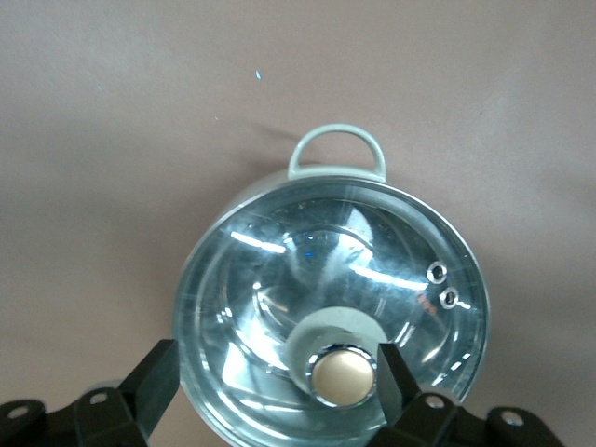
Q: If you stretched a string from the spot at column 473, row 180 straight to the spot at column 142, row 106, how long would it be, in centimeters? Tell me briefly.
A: ~35.5 cm
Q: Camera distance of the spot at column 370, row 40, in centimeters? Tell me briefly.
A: Roughly 35.8 cm.
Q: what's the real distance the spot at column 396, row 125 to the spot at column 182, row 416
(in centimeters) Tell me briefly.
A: About 41.5 cm apart.
